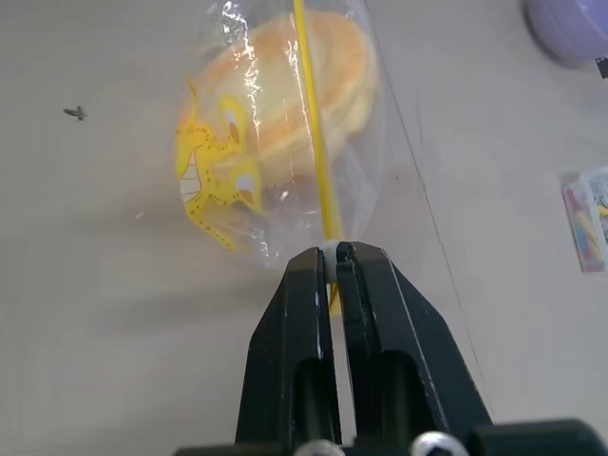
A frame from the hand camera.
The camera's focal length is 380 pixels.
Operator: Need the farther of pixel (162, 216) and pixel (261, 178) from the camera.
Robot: pixel (162, 216)
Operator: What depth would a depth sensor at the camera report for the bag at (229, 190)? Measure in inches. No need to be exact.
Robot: 6
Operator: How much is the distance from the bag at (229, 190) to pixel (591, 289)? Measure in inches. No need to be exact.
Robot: 14
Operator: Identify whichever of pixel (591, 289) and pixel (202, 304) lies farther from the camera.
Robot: pixel (591, 289)
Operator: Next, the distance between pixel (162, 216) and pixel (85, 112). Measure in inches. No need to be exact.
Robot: 2
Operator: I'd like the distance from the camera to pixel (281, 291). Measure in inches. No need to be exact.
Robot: 3
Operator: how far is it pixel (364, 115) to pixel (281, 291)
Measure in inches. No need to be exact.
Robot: 4
